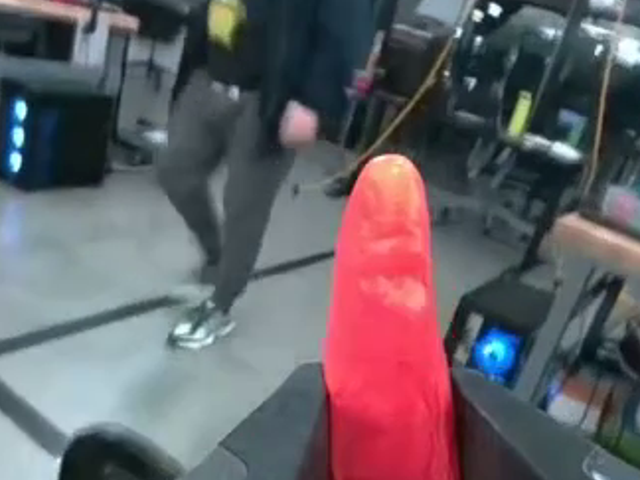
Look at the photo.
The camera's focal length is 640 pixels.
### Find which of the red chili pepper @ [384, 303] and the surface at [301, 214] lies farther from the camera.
Of the red chili pepper @ [384, 303] and the surface at [301, 214], the more remote from the camera is the surface at [301, 214].

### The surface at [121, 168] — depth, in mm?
The surface at [121, 168] appears at a camera distance of 3865 mm.

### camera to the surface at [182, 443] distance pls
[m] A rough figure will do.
Along the camera's viewing axis, the surface at [182, 443] is 1.68 m out.

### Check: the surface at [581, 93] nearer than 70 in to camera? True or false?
False.

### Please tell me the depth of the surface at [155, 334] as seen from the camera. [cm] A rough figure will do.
The distance between the lens and the surface at [155, 334] is 219 cm.

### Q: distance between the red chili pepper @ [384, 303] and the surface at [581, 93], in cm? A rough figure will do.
The straight-line distance between the red chili pepper @ [384, 303] and the surface at [581, 93] is 422 cm.

